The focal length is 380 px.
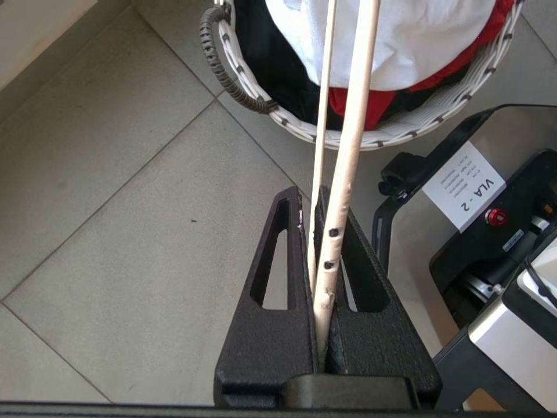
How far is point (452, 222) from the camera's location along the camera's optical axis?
591mm

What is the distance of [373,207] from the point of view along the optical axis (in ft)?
2.560

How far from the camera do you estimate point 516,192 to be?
0.603 m

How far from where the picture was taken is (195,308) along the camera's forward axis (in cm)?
82.0

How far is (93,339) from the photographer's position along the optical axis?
31.83 inches

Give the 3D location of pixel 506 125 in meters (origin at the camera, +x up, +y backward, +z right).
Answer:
(0.130, -0.586, 0.354)

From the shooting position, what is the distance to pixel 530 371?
40.4cm

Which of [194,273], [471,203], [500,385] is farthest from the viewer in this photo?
[194,273]

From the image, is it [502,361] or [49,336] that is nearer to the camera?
[502,361]

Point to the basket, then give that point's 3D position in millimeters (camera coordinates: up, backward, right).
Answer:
[425,119], at (116, -493, 191)

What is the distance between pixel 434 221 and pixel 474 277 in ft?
0.420

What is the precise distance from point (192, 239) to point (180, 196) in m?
0.095

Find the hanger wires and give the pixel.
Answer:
(351, 116)

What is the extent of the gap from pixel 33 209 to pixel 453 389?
0.815 metres

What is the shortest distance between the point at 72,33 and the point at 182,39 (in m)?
0.203

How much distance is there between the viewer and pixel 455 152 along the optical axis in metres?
0.581

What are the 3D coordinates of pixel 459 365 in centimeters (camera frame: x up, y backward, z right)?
(-17.6, -42.1, 20.3)

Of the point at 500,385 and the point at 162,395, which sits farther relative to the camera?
the point at 162,395

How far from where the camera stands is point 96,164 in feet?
2.549
